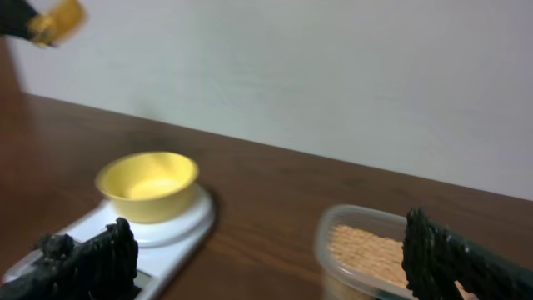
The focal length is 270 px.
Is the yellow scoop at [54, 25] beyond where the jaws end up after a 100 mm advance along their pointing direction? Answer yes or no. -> Yes.
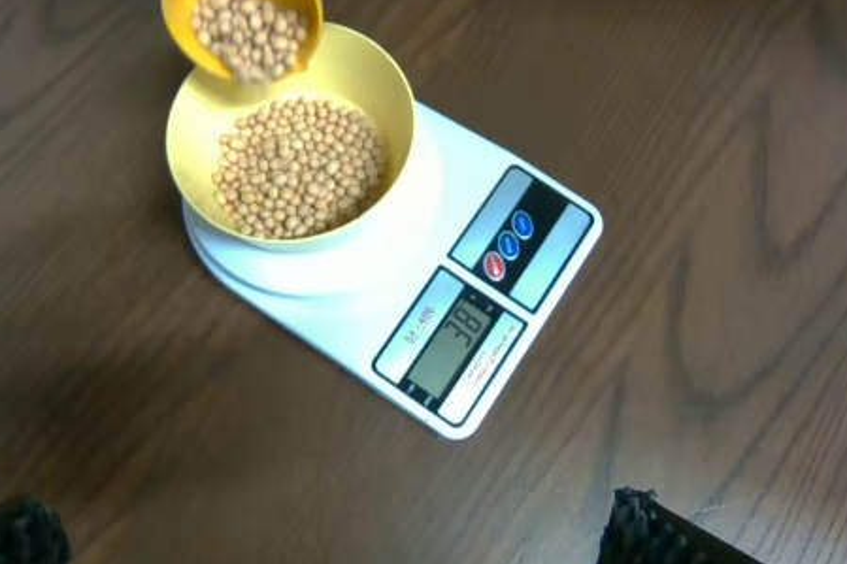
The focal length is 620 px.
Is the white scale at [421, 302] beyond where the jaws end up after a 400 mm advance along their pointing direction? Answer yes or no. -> No.
